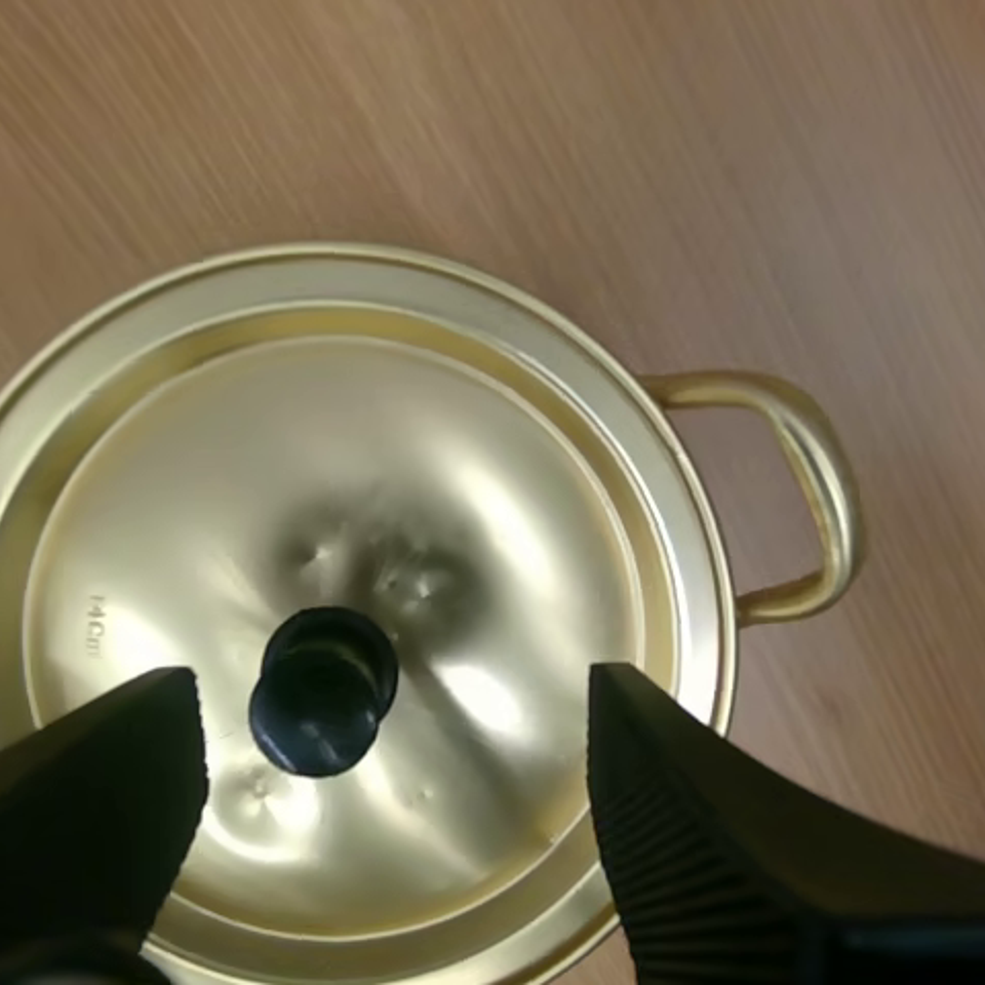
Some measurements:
1. If you rotated this photo by 180 degrees, would the lid be the lower of the two, compared with the knob?
yes
2. To centre the knob, which direction would be productive to pan, right or left?
left
